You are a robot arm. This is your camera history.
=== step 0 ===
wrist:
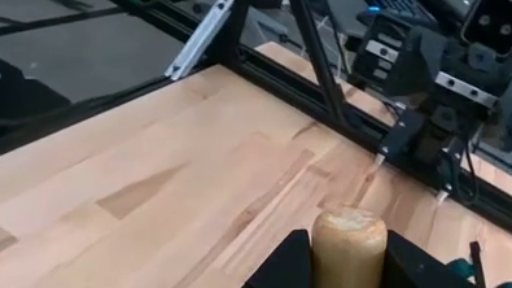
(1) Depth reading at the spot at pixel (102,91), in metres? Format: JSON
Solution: {"value_m": 0.567}
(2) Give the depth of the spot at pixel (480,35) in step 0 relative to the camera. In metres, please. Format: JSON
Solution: {"value_m": 0.324}
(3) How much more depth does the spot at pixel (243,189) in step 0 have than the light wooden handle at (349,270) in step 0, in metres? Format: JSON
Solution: {"value_m": 0.405}
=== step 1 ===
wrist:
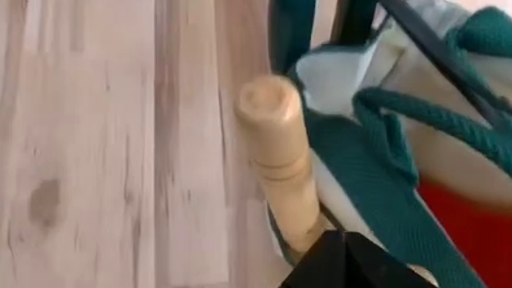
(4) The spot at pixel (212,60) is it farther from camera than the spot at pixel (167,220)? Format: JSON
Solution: {"value": true}
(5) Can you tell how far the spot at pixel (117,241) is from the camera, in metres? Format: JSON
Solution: {"value_m": 0.263}
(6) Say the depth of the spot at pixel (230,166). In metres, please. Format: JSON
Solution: {"value_m": 0.284}
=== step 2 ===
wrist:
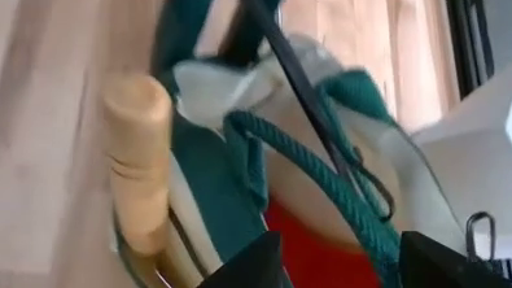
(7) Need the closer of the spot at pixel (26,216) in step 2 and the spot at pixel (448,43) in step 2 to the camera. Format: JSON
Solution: {"value": "spot at pixel (26,216) in step 2"}
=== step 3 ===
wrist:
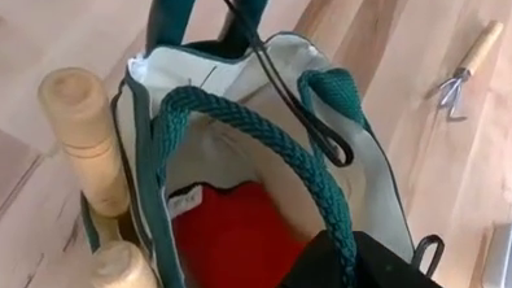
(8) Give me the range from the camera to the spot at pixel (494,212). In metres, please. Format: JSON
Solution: {"value_m": 0.403}
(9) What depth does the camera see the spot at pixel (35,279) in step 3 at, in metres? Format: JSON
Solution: {"value_m": 0.261}
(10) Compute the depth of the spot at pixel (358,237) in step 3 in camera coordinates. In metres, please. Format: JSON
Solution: {"value_m": 0.094}
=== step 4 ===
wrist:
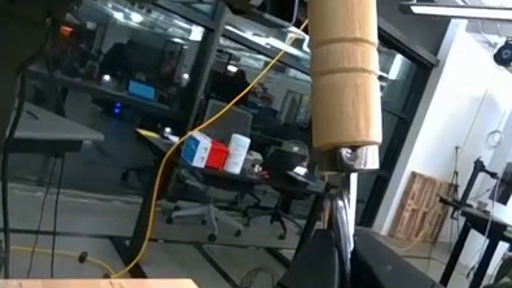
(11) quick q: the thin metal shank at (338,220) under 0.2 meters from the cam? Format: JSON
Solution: {"value": true}
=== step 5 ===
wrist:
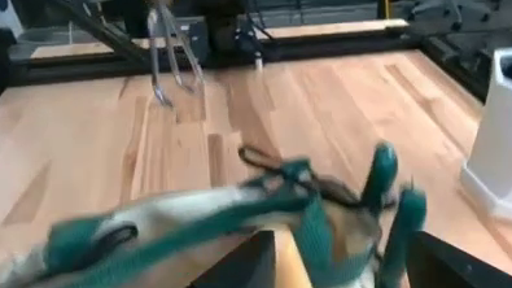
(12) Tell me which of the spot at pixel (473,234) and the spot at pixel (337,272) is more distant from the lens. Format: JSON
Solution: {"value": "spot at pixel (473,234)"}
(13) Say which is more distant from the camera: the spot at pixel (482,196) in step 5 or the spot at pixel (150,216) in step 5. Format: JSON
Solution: {"value": "spot at pixel (482,196) in step 5"}
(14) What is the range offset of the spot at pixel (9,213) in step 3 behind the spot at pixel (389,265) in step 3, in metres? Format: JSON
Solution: {"value_m": 0.189}
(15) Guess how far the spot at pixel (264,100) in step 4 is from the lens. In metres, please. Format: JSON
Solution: {"value_m": 4.166}
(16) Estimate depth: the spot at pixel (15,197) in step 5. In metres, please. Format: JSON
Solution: {"value_m": 0.494}
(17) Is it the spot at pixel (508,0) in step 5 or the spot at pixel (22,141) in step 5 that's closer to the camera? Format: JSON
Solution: {"value": "spot at pixel (22,141) in step 5"}
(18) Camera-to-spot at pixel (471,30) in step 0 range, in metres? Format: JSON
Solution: {"value_m": 0.326}
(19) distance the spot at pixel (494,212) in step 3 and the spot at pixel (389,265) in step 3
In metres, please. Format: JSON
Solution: {"value_m": 0.395}
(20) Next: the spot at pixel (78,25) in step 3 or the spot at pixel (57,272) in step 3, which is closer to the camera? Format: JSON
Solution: {"value": "spot at pixel (57,272) in step 3"}
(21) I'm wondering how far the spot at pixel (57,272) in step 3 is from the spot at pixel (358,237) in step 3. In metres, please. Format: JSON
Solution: {"value_m": 0.230}
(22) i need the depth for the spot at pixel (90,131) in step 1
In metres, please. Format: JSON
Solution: {"value_m": 0.292}
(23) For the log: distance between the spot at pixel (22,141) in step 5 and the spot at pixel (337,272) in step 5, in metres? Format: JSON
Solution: {"value_m": 0.542}
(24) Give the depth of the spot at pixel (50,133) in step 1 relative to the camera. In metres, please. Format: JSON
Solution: {"value_m": 0.291}
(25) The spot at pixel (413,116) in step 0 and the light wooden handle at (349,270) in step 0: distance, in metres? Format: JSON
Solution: {"value_m": 0.597}
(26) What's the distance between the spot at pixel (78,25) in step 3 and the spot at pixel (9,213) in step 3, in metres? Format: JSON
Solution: {"value_m": 0.135}
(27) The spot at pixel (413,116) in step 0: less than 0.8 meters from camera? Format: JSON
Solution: {"value": true}
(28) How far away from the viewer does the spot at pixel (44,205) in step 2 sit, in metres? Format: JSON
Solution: {"value_m": 0.254}
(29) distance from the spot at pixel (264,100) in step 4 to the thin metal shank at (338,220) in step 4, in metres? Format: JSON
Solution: {"value_m": 4.094}
